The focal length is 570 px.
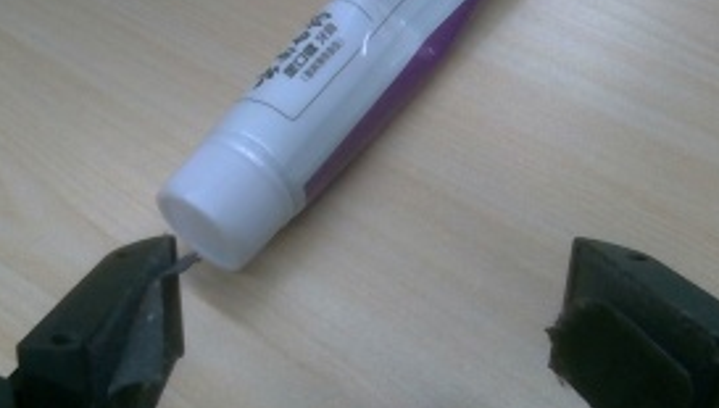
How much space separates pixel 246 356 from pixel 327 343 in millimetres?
20

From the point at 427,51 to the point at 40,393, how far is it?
14.0cm

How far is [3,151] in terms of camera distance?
0.161 m

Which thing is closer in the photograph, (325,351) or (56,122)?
(325,351)

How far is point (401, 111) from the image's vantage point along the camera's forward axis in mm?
179

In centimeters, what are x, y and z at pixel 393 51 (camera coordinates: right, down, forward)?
(0.9, -4.2, 16.1)

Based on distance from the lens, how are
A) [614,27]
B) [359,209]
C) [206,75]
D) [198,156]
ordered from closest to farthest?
[198,156] → [359,209] → [206,75] → [614,27]

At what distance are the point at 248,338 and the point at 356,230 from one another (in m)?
0.041

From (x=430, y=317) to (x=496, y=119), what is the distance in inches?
2.72

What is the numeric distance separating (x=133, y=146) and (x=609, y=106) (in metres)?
0.146

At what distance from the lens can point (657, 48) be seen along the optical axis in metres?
0.201

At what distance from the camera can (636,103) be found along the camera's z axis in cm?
18.7

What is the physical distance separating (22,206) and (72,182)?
0.048ft

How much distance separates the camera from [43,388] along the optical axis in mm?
60

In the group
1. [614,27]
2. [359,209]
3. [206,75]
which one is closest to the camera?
[359,209]

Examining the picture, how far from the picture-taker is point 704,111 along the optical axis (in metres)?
0.187

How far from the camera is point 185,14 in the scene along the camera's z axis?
19.8 cm

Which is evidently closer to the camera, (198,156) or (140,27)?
(198,156)

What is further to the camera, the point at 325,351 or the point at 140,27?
the point at 140,27

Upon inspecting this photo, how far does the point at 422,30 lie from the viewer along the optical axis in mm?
170

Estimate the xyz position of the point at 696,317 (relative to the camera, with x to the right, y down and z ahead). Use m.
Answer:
(0.040, 0.013, 0.070)

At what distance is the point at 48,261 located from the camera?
0.143 m

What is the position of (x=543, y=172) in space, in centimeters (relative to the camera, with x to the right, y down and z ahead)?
(5.3, -0.9, 17.0)
